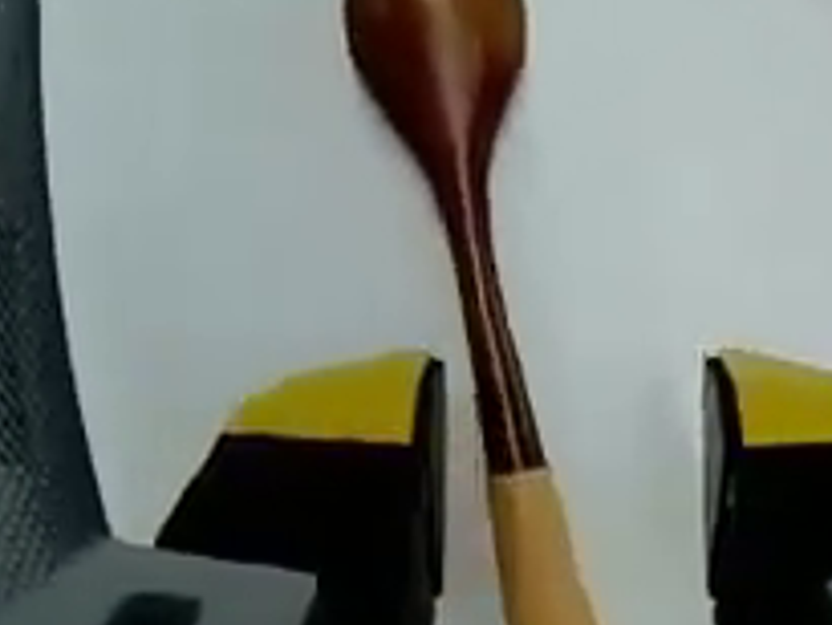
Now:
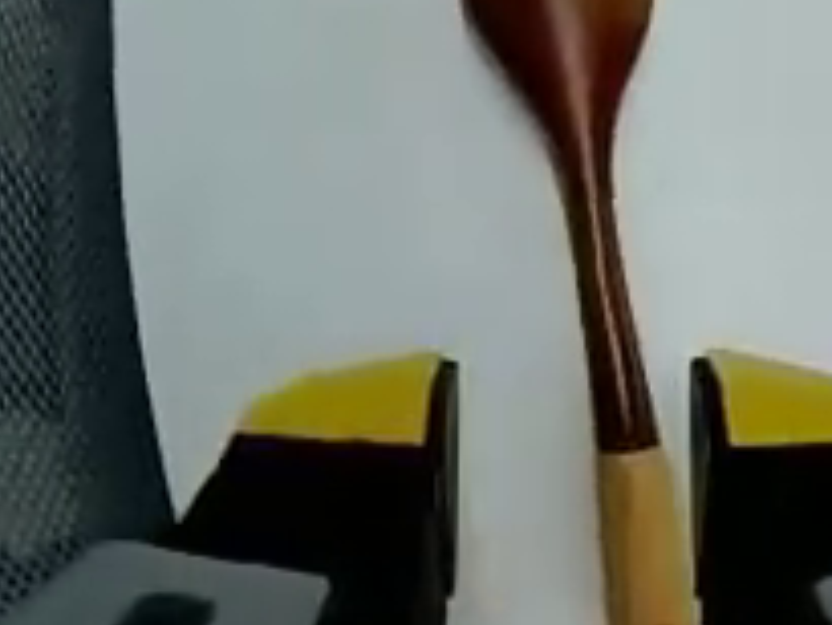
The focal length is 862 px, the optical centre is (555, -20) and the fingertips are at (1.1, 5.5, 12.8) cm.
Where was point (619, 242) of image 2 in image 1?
[498, 270]
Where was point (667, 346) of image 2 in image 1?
[556, 369]
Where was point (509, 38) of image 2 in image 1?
[390, 84]
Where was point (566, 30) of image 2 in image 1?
[444, 73]
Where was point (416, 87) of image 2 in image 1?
[310, 133]
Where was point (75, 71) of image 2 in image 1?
[21, 126]
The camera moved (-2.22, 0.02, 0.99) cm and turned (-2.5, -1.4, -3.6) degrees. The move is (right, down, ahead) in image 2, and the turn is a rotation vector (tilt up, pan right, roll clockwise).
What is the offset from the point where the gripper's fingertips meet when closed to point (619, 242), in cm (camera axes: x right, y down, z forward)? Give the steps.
In image 1: (498, 270)
Lens distortion: small
With the camera's turn undone = (498, 270) rotated by (2.5, 1.4, 3.6) degrees = (503, 225)
Shift in x = 503 - 619 = -116 px
Pixels from centre = 503 - 555 = -52 px
Depth = (focal length * move right - pixels from centre * move ahead) / shift = (862 * (-2.22) - (-52) * 0.99) / (-116) = (-1913.64 - (-51.48)) / (-116) = -1862.16 / (-116) = 16.1 cm
Right of the camera ~ 1.2 cm
Down from the camera ~ 5.1 cm
From the fingertips = (right, down, depth) - fingertips = (1.2, 5.1, 16.1) - (1.1, 5.5, 12.8) = (0.1, -0.4, 3.3) cm
Is that point where the fingertips would close? no
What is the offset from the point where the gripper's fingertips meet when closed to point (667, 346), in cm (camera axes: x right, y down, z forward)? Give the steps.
In image 1: (556, 369)
Lens distortion: too large to triangulate
Depth ~ 15.1 cm
Right of the camera ~ 2.1 cm
Down from the camera ~ 6.9 cm
From the fingertips = (right, down, depth) - fingertips = (2.1, 6.9, 15.1) - (1.1, 5.5, 12.8) = (1.0, 1.4, 2.3) cm
Is that point where the fingertips would close? no
